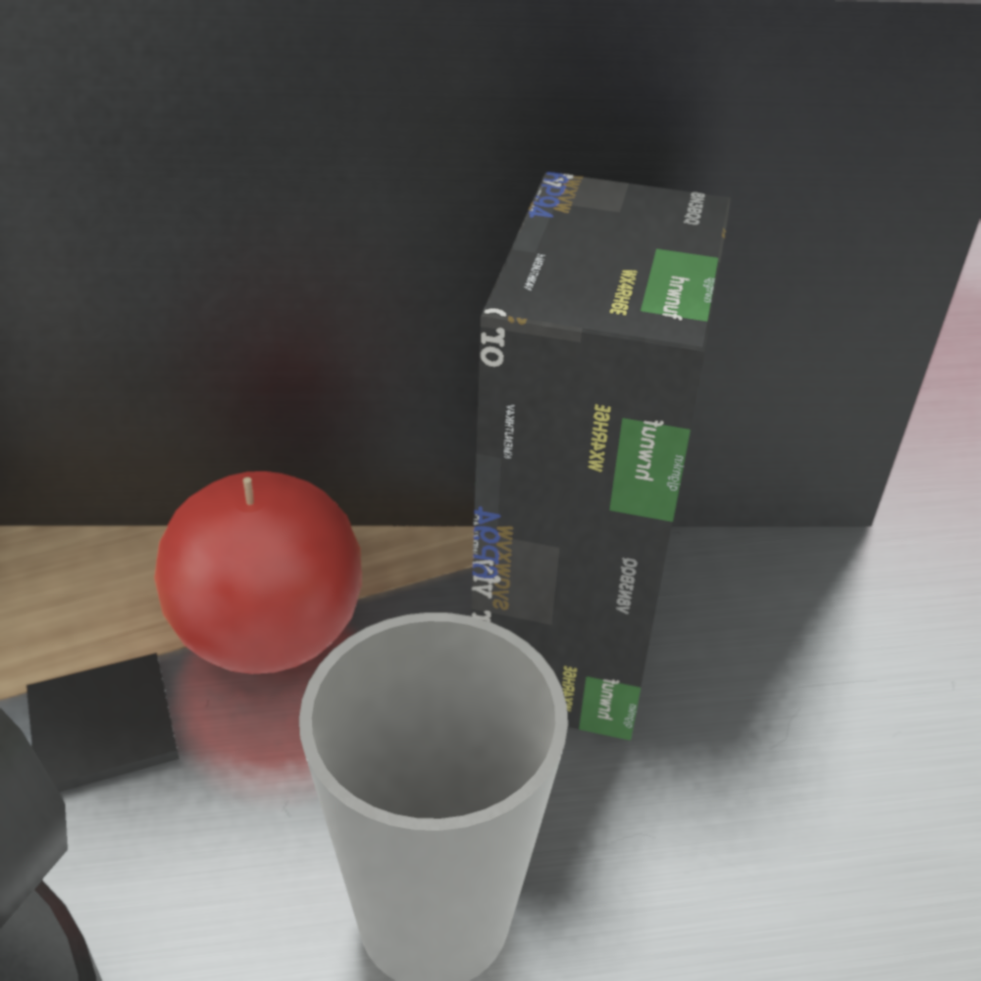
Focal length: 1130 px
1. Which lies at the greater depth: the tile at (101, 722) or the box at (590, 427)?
the tile
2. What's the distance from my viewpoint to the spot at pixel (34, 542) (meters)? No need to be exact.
0.47 m
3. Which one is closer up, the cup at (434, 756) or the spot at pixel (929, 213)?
the cup at (434, 756)
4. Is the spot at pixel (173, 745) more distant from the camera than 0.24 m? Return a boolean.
true
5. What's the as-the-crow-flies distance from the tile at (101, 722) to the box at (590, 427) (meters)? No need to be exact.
0.21 m
